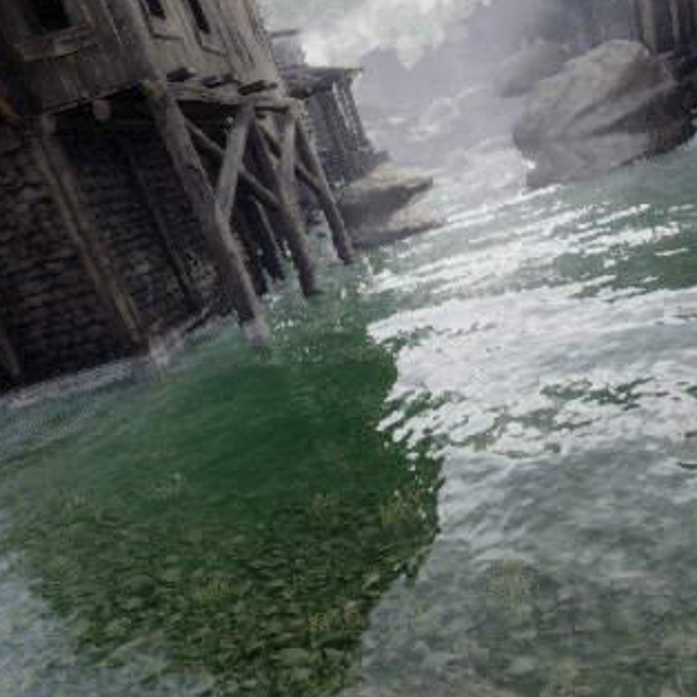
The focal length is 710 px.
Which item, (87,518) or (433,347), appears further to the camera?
(433,347)

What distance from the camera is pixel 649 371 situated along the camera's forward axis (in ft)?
24.4

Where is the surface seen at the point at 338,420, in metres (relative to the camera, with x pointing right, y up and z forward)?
(-0.11, -0.96, 8.99)

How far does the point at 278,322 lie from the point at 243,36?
7.19 metres

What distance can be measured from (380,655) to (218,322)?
14.1m

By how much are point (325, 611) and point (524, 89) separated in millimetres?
75057

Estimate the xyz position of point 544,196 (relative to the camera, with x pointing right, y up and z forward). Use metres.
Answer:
(6.04, 4.42, 22.41)

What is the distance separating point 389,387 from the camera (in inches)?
381

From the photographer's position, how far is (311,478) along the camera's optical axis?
7466mm

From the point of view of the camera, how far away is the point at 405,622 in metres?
4.43

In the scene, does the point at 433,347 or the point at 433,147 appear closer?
the point at 433,347

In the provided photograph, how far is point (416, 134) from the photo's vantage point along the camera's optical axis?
6246 cm

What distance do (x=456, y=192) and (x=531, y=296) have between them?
1980 centimetres

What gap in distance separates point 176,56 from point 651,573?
43.2 ft

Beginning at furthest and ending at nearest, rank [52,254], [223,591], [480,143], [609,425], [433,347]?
[480,143] > [52,254] > [433,347] > [609,425] > [223,591]

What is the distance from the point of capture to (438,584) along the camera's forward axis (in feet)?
16.0

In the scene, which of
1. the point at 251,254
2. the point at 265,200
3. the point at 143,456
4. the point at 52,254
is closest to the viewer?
the point at 143,456

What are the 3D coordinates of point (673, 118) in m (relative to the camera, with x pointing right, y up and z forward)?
(11.62, 7.90, 26.28)

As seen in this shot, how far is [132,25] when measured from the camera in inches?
518

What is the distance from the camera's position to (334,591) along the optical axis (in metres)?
5.22

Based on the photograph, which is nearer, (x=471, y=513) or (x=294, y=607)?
(x=294, y=607)

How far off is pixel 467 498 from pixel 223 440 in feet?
14.5

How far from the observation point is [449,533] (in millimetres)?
5523
